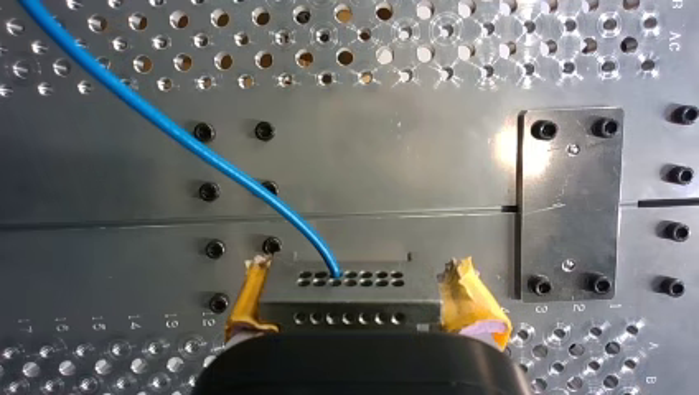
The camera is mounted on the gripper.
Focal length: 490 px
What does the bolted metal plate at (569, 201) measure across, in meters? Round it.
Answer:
About 0.05 meters, judging by the image.
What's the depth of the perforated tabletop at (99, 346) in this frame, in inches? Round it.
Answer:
It's about 11 inches away.
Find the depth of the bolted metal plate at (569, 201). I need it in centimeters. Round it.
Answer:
Approximately 25 centimeters.
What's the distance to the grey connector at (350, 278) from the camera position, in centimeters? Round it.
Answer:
It's roughly 11 centimeters from the lens.
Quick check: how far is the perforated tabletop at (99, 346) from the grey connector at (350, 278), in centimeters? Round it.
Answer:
Straight line: 22 centimeters.
